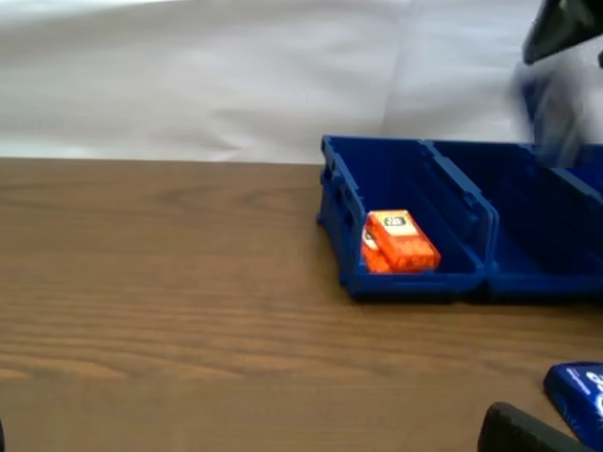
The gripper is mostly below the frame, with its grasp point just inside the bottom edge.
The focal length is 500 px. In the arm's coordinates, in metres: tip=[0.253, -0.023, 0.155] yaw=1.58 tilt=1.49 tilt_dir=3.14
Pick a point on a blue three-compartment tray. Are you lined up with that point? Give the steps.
Blue three-compartment tray: pixel (602, 229)
Where the gripper would land if lowered vertically: below the image
Gap right in the image: about 0.272 m
Gap up in the image: about 0.279 m
Image right, in the arm's axes = (cos(yaw), sin(yaw)) = (cos(1.58), sin(1.58)) = (-0.009, 1.000)
Image up, in the arm's axes = (-sin(yaw), cos(yaw)) = (-1.000, -0.009)
Move = gap right * image right + gap up * image up = 0.272 * (-0.009, 1.000) + 0.279 * (-1.000, -0.009) = (-0.281, 0.269) m
Goal = tip + move = (0.253, -0.023) + (-0.281, 0.269) = (-0.028, 0.246) m
Distance to move = sqrt((-0.281)^2 + 0.269^2) = 0.389 m
Lined up (within 0.02 m)? 0.389 >= 0.02, so no
